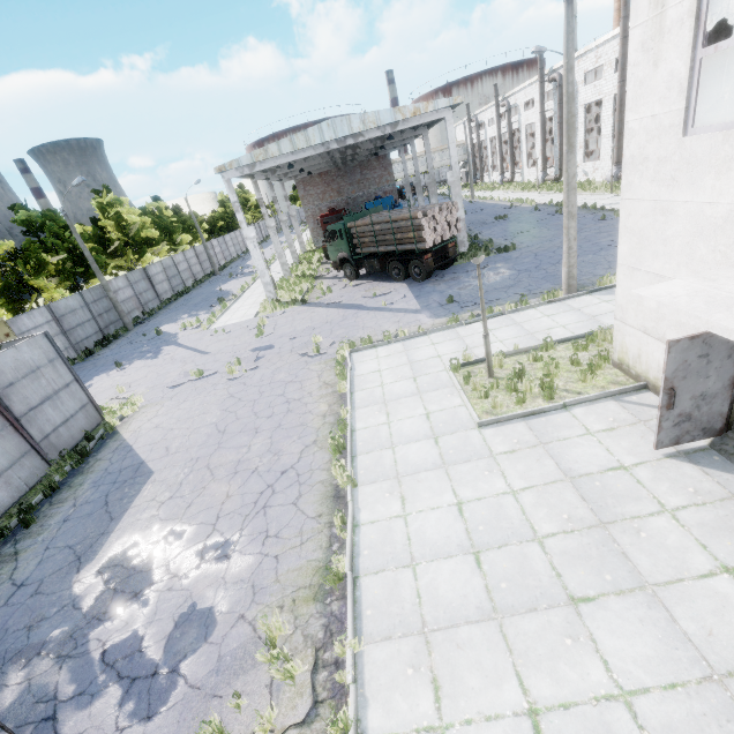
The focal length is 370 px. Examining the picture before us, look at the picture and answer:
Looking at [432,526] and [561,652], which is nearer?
[561,652]

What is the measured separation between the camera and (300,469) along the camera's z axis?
344 inches

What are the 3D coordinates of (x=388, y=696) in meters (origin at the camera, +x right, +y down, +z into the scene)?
(0.26, 4.03, 4.51)

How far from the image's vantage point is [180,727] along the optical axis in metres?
4.69

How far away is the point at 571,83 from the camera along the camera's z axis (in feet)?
36.3

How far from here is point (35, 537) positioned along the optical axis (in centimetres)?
895

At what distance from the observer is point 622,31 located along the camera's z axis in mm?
28321

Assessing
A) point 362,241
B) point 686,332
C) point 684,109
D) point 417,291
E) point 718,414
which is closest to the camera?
point 684,109

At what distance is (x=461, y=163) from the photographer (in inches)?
3078

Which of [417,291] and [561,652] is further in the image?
[417,291]

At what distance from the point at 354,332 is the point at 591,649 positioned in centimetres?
1289

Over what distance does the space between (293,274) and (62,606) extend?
92.4ft

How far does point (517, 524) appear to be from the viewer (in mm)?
6107

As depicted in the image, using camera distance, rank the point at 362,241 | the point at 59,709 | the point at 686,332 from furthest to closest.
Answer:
the point at 362,241, the point at 686,332, the point at 59,709

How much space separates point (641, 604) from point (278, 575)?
17.5 ft

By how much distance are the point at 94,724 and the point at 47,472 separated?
874cm

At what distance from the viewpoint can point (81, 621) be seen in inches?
257

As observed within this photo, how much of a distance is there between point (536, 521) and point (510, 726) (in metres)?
2.77

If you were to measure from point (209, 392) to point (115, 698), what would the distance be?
32.4 ft

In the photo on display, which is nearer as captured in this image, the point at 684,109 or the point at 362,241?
the point at 684,109

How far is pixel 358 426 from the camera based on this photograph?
971 centimetres

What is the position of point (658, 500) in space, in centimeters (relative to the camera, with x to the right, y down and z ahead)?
(464, 212, 587)

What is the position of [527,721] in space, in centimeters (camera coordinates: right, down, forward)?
(175, 386, 401)
